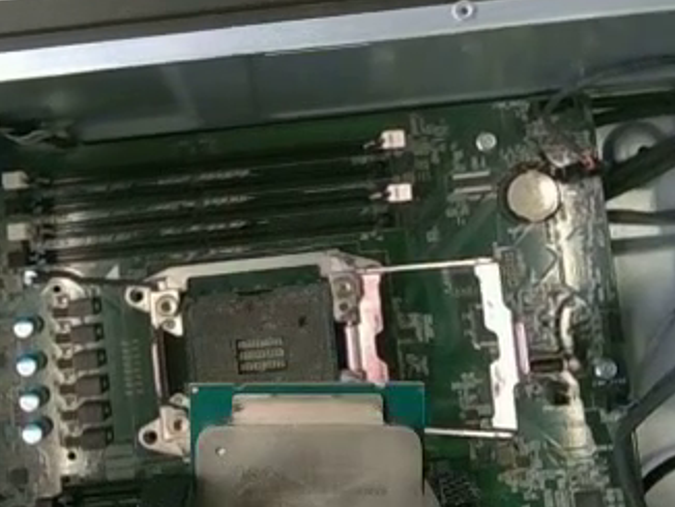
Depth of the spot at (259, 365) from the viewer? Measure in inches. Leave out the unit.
12.8
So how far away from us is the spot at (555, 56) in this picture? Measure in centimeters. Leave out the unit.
27.2
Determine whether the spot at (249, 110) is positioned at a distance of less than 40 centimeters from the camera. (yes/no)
yes
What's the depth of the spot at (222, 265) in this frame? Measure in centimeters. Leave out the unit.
32.6
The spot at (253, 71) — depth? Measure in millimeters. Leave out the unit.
241
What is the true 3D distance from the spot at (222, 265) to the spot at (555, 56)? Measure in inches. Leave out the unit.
5.8
